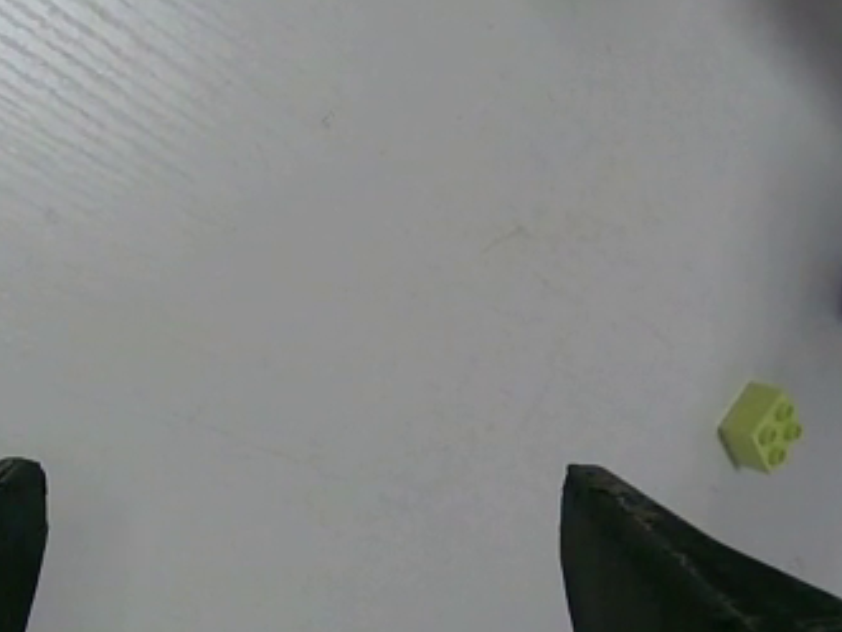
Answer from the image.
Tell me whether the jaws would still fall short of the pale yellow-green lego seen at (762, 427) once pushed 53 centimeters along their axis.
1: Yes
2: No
2
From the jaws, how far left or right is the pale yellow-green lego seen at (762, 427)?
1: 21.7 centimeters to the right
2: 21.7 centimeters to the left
1
